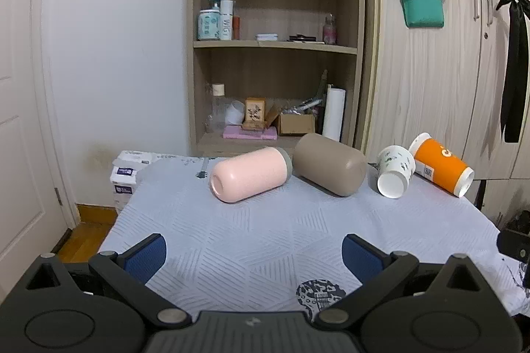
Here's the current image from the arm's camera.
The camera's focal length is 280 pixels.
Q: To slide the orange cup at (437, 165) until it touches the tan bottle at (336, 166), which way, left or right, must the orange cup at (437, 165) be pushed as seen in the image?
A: left
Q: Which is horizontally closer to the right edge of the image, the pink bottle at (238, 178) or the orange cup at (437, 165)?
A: the orange cup
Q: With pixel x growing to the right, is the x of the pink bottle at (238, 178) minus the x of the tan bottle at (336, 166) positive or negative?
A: negative
